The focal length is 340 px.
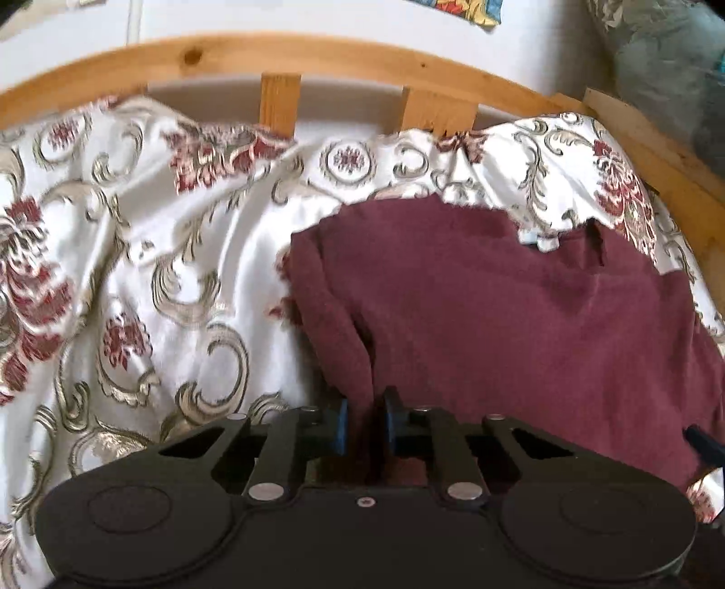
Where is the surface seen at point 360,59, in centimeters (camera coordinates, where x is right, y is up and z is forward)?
(-0.7, 30.1, 32.1)

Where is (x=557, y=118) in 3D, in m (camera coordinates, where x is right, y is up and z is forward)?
(0.266, 0.271, 0.360)

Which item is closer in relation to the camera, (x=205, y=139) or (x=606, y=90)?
(x=205, y=139)

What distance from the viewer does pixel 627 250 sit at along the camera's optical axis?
0.282 meters

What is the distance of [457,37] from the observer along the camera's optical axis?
0.380 m

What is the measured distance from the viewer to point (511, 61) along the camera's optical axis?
42.6 cm

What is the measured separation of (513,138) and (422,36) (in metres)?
0.210

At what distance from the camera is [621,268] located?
27.4cm

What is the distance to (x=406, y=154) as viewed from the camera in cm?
36.8

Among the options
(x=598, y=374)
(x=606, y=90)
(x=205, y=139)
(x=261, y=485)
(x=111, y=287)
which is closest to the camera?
(x=261, y=485)

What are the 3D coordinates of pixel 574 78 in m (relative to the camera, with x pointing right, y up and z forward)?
(0.421, 0.475, 0.464)

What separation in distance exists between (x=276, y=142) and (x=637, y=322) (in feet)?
1.355

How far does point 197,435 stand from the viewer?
81mm

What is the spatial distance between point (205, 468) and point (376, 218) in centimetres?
22.2

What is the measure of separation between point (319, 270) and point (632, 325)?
283 millimetres

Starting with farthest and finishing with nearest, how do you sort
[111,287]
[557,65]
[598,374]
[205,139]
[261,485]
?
1. [557,65]
2. [205,139]
3. [598,374]
4. [111,287]
5. [261,485]

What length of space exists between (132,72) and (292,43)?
0.606 feet

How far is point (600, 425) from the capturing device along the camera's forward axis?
0.615 feet

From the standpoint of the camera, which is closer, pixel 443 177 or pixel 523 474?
pixel 523 474

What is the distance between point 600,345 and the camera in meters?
0.231

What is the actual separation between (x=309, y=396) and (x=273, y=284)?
84 mm

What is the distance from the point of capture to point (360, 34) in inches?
13.53

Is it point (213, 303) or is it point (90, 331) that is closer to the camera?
point (90, 331)
